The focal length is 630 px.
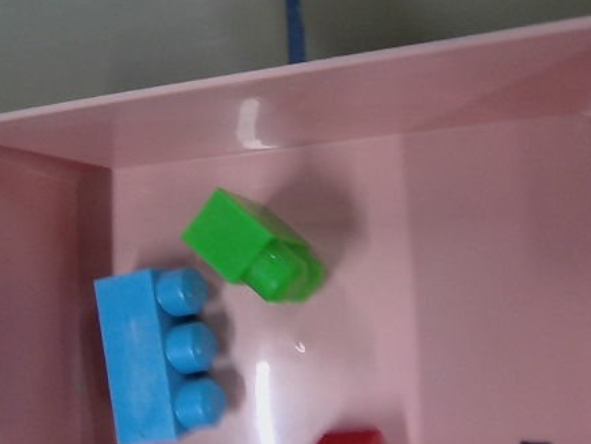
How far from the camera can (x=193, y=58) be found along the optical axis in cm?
38.2

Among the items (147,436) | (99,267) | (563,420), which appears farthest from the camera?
(99,267)

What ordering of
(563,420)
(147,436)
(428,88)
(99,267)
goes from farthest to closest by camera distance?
1. (99,267)
2. (147,436)
3. (563,420)
4. (428,88)

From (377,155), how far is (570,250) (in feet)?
0.350

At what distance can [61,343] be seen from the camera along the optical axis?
0.381 m

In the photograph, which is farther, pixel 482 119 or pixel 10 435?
pixel 10 435

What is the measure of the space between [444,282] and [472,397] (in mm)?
59

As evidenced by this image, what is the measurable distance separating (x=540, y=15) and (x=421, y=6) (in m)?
0.060

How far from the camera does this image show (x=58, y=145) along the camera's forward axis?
0.337 metres

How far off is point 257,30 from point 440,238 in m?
0.161

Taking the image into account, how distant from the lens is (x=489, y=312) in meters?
0.318

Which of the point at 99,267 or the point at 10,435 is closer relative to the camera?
the point at 10,435

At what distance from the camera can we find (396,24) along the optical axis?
345 mm

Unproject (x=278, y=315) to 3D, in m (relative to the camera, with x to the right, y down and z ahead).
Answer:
(-0.010, 0.052, 0.352)

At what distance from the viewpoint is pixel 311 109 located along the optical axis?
28.9cm

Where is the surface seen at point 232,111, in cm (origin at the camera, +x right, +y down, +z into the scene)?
(-2.9, -5.1, 28.9)

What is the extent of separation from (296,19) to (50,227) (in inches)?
7.53

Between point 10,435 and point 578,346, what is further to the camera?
point 10,435

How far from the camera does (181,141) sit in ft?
1.099

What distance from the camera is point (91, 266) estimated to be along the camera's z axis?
39.2cm

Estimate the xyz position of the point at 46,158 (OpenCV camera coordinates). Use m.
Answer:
(-0.146, -0.037, 0.364)

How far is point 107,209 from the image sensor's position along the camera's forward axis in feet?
1.280

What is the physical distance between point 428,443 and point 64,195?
25.8 cm
